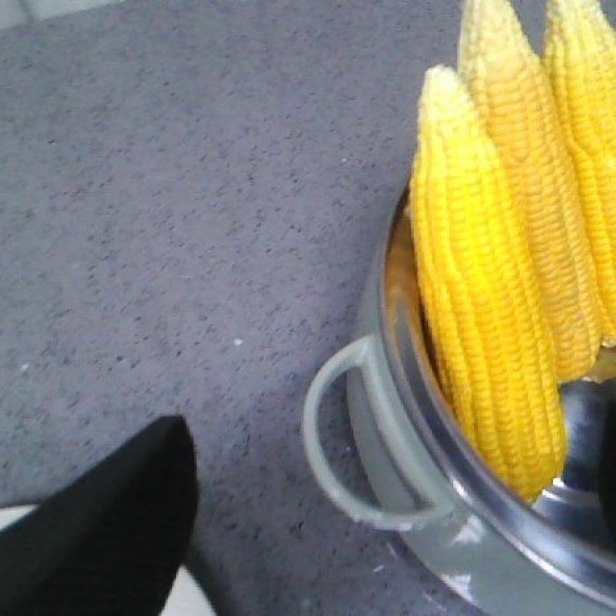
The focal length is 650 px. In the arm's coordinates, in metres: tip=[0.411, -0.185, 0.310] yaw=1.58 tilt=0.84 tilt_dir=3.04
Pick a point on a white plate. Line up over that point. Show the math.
White plate: at (188, 611)
Going straight down, the gripper lands at: (348, 522)
Gap right in the image ≈ -0.061 m
Gap up in the image ≈ -0.026 m
Image right, in the arm's axes = (cos(yaw), sin(yaw)) = (cos(1.58), sin(1.58)) = (-0.009, 1.000)
Image up, in the arm's axes = (-sin(yaw), cos(yaw)) = (-1.000, -0.009)
Move = gap right × image right + gap up × image up = -0.061 × (-0.009, 1.000) + (-0.026) × (-1.000, -0.009) = (0.027, -0.061) m
Target = tip + move = (0.411, -0.185) + (0.027, -0.061) = (0.438, -0.246) m
Distance to move = √(0.027² + (-0.061)²) = 0.067 m
Lined up to begin with (within 0.02 m)? 0.067 ≥ 0.02, so no
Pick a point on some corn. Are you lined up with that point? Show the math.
Corn: at (480, 288)
Going straight down, the gripper lands at: (348, 522)
Gap right in the image ≈ 0.045 m
Gap up in the image ≈ 0.082 m
Image right, in the arm's axes = (cos(yaw), sin(yaw)) = (cos(1.58), sin(1.58)) = (-0.009, 1.000)
Image up, in the arm's axes = (-sin(yaw), cos(yaw)) = (-1.000, -0.009)
Move = gap right × image right + gap up × image up = 0.045 × (-0.009, 1.000) + 0.082 × (-1.000, -0.009) = (-0.082, 0.044) m
Target = tip + move = (0.411, -0.185) + (-0.082, 0.044) = (0.329, -0.141) m
Distance to move = √((-0.082)² + 0.044²) = 0.093 m
Lined up (within 0.02 m)? 0.093 ≥ 0.02, so no
